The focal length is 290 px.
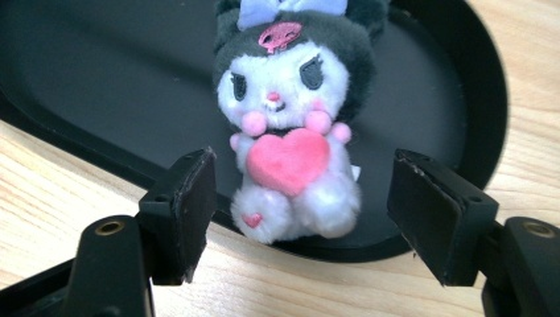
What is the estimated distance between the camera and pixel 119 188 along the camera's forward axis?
0.520ft

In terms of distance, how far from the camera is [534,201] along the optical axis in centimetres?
15.2

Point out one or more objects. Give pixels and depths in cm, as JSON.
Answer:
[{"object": "black oval tray", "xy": [79, 85], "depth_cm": 16.7}, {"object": "small plush toy", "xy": [295, 124], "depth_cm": 11.5}]

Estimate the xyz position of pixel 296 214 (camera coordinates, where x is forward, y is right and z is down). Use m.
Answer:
(0.107, 0.006, 0.021)

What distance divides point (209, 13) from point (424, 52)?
12.9 cm

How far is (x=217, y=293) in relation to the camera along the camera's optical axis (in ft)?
0.485

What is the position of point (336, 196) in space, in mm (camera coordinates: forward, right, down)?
(99, 20, 13)

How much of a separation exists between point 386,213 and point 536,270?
0.329ft

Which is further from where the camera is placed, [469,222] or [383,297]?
[383,297]

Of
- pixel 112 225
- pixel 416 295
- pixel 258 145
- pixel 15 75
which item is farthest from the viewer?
pixel 15 75

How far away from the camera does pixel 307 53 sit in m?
0.112

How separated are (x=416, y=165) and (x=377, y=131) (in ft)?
0.247

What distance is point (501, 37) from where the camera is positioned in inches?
6.66

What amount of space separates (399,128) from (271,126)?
8.1 centimetres

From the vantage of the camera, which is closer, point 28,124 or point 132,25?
point 28,124

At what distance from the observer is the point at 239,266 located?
0.491 ft

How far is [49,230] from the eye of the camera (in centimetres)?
15.6

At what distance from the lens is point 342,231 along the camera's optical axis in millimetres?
102
